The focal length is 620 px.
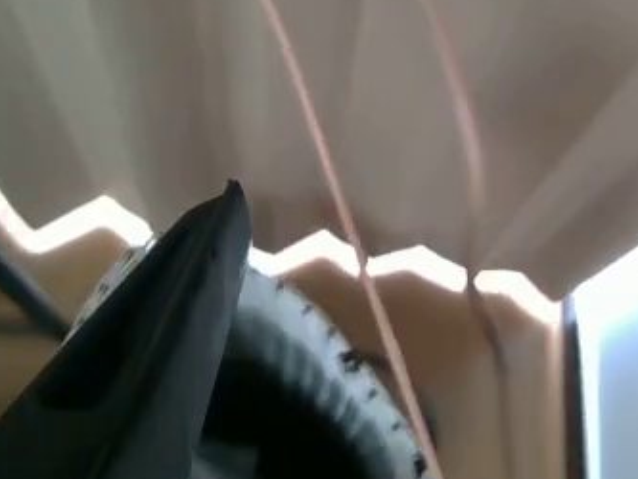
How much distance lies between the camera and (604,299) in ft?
3.155

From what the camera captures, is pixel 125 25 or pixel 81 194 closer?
pixel 125 25

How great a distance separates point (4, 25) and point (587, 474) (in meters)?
0.973

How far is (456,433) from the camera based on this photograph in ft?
3.398

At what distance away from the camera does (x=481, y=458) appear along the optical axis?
102.5 centimetres

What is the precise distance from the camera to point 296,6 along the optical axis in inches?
25.57

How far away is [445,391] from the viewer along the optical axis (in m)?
1.058

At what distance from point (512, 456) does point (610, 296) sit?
327mm

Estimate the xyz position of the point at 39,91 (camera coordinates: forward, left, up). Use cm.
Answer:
(79.8, 32.3, 17.5)

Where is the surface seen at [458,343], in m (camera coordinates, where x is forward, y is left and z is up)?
(1.085, -0.249, -0.187)

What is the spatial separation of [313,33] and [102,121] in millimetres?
335

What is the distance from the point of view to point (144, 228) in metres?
1.104

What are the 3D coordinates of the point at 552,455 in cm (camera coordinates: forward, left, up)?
(103.8, -40.9, -38.1)

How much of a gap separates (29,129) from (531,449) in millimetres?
911

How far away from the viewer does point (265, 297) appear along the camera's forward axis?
26.85 inches

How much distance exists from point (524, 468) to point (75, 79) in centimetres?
89.2

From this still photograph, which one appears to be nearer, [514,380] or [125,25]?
[125,25]

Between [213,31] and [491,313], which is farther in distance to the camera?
[491,313]

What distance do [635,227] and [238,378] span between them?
0.619 m

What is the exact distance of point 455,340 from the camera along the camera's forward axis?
1.086 m

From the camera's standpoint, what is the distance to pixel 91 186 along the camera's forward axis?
1047 mm
